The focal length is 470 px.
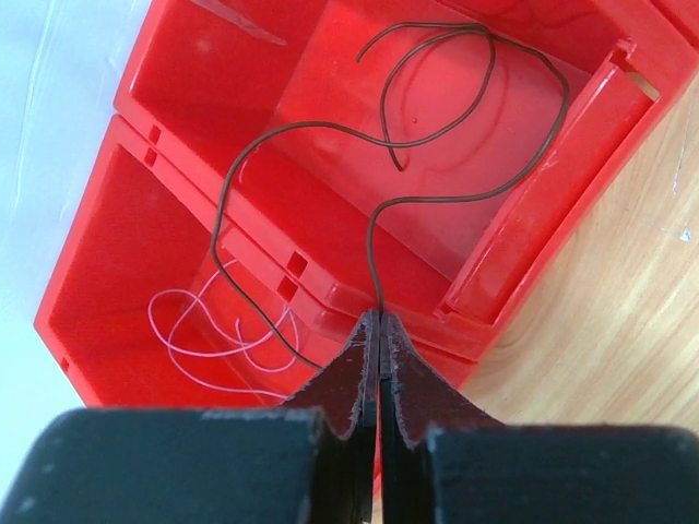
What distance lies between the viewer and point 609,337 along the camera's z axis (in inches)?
6.62

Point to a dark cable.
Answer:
(370, 257)

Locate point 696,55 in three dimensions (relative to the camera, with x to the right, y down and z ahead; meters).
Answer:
(0.096, -0.057, 0.123)

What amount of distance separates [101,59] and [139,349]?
13.9 centimetres

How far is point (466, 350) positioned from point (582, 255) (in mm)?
60

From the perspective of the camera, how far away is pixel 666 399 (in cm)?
15.8

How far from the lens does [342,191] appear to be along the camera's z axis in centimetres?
23.3

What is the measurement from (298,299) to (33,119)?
0.442 feet

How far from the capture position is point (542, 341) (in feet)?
0.598

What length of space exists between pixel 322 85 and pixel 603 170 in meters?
0.150

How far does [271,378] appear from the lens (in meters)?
0.258

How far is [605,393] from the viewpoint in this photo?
0.555 feet

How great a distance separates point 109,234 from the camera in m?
0.233

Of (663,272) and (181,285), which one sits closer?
(663,272)

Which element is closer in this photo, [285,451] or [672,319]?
[285,451]

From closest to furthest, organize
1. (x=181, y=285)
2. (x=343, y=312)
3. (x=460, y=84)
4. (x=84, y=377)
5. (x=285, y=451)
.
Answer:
(x=285, y=451) → (x=343, y=312) → (x=460, y=84) → (x=84, y=377) → (x=181, y=285)

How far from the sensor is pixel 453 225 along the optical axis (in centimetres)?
20.2

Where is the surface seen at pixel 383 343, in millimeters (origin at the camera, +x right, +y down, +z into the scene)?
(8, 20, 113)

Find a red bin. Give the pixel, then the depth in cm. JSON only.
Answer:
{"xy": [568, 141], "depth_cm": 13.5}
